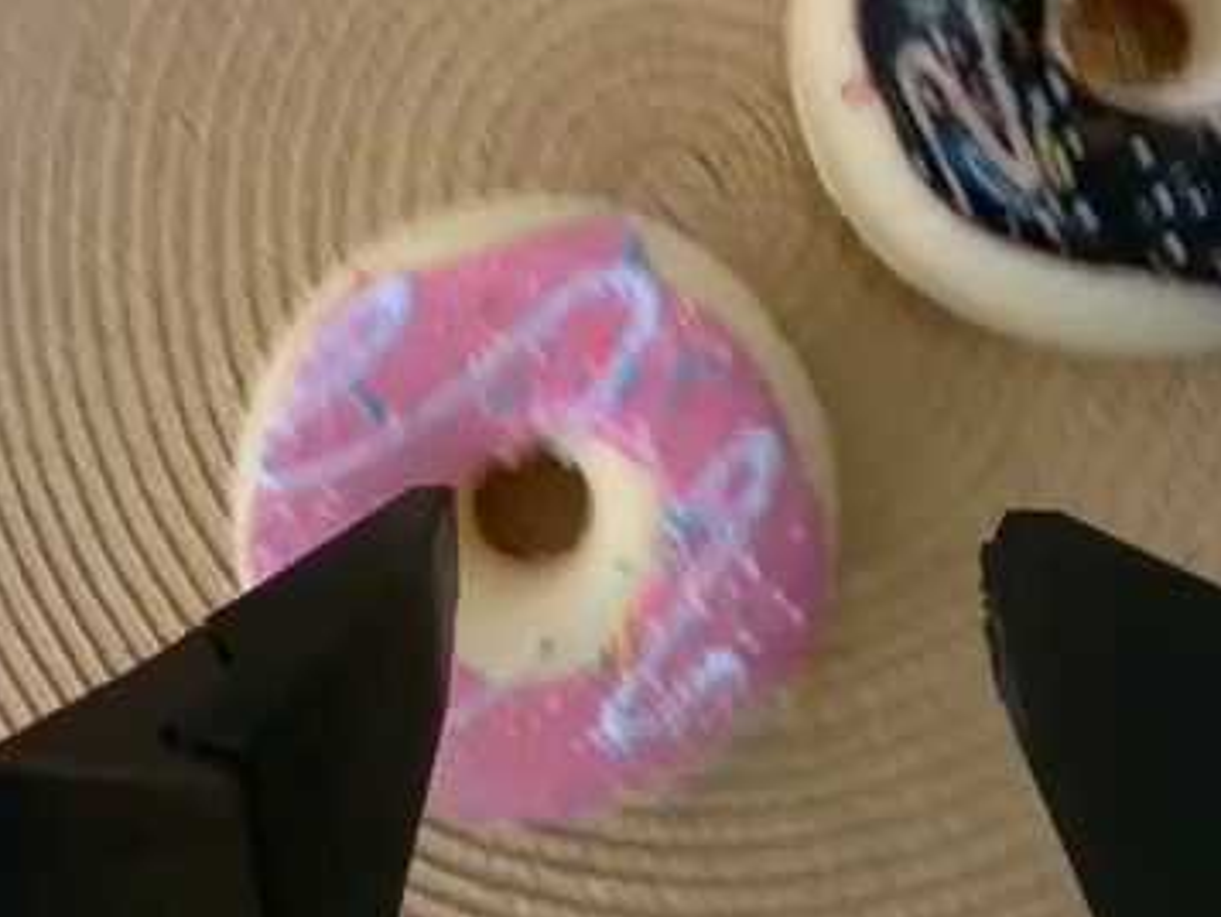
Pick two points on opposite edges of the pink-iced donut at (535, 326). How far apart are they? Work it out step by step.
Actual size ≈ 7.5 cm
Edge pixels: (353, 263), (734, 725)
Size in pixels = sqrt((734 - 353)^2 + (725 - 263)^2) = 599 px
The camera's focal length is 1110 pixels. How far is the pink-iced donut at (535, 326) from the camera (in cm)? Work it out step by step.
Distance from the camera = focal length * actual size / size in pixels = 1110 * 7.5 / 599 = 13.9 cm
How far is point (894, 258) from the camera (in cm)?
14.2
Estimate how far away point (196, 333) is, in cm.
17.4
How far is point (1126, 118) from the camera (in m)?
0.127
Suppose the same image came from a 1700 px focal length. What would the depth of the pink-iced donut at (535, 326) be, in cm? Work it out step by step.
Distance from the camera = focal length * actual size / size in pixels = 1700 * 7.5 / 599 = 21.3 cm
